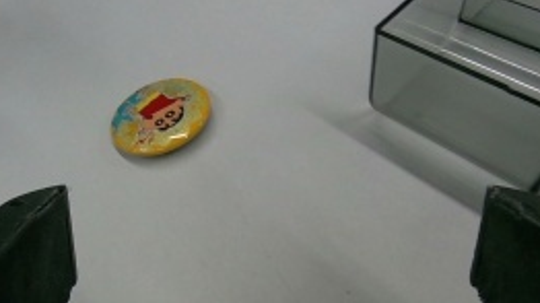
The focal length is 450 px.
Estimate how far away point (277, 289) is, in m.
0.14
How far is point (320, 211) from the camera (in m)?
0.16
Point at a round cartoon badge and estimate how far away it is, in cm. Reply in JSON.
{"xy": [161, 116], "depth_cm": 18.4}
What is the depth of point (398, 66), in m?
0.14
